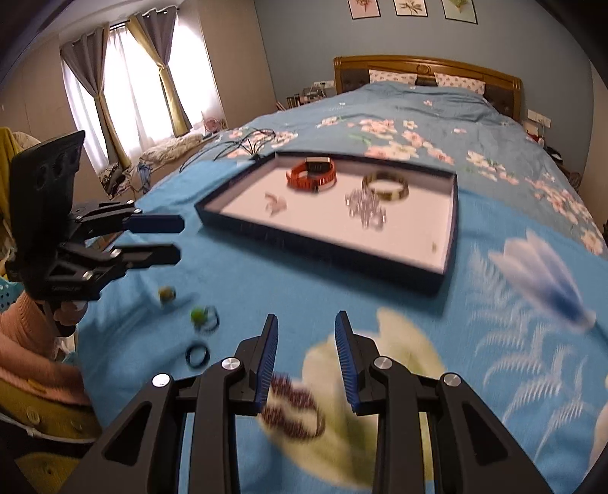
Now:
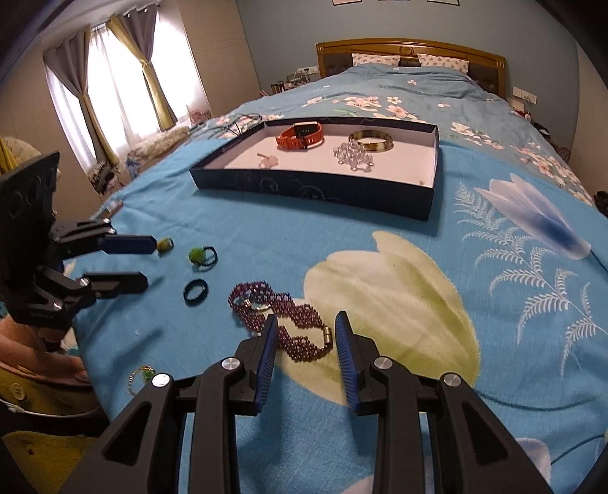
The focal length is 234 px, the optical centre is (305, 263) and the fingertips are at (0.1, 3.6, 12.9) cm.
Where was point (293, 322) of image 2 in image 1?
[290, 403]
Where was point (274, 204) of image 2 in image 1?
[279, 261]
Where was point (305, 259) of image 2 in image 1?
[306, 336]
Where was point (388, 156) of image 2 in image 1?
[403, 209]
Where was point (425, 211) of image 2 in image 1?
[434, 288]
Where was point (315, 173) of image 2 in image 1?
[323, 242]
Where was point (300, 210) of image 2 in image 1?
[305, 273]
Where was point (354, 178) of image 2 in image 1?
[363, 254]
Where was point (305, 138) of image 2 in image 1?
[317, 178]
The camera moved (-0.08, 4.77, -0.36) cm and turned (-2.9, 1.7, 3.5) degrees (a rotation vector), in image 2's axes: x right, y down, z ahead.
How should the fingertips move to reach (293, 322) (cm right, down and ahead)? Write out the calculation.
In image 1: (290, 403)
Lens distortion: too large to triangulate
Depth by eye ≈ 13.7 cm
Right of the camera = (x - centre x) × depth / focal length = (293 - 305) × 13.7 / 234 = -0.7 cm
Down from the camera = (y - centre y) × depth / focal length = (322 - 263) × 13.7 / 234 = 3.5 cm
Offset = (right, down, depth) - fingertips = (-0.7, 3.5, 13.7) - (0.1, 3.6, 12.9) = (-0.8, -0.1, 0.8) cm
Is that point where the fingertips would close? maybe
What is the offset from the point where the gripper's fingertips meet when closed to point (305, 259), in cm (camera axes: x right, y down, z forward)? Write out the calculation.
In image 1: (306, 336)
Lens distortion: small
Without the rotation = (306, 336) rotated by (2.9, -1.7, -3.5) degrees = (303, 323)
Parallax in y = 323 - 259 = 64 px
Pixels from centre = 323 - 263 = 60 px
Depth = (focal length × move down - pixels from centre × move ahead) / parallax = (234 × 4.77 - 60 × (-0.36)) / 64 = (1116.18 - (-21.6)) / 64 = 1137.78 / 64 = 17.8 cm
Right of the camera = (x - centre x) × depth / focal length = (305 - 305) × 17.8 / 234 = 0.0 cm
Down from the camera = (y - centre y) × depth / focal length = (259 - 263) × 17.8 / 234 = -0.3 cm
Offset = (right, down, depth) - fingertips = (0.0, -0.3, 17.8) - (0.1, 3.6, 12.9) = (-0.1, -3.9, 4.9) cm
Is that point where the fingertips would close? no
